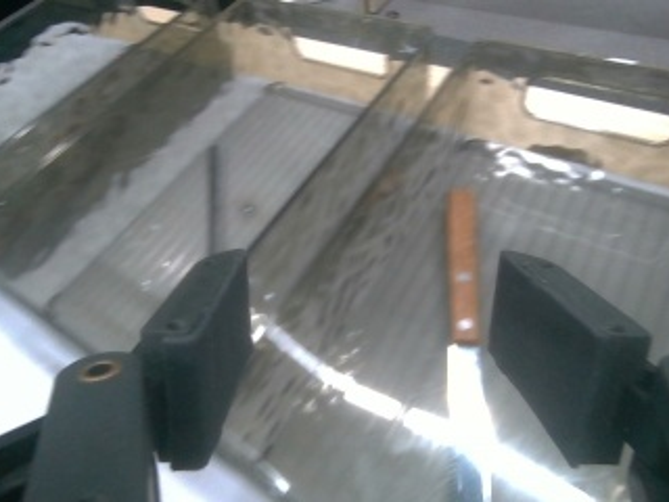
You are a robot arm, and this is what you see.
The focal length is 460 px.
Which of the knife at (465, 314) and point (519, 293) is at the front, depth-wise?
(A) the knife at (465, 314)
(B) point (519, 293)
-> (B) point (519, 293)
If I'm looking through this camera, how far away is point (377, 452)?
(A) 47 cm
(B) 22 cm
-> (B) 22 cm
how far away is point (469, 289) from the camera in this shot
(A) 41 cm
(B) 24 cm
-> (B) 24 cm
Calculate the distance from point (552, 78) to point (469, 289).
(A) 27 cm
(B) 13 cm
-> (B) 13 cm
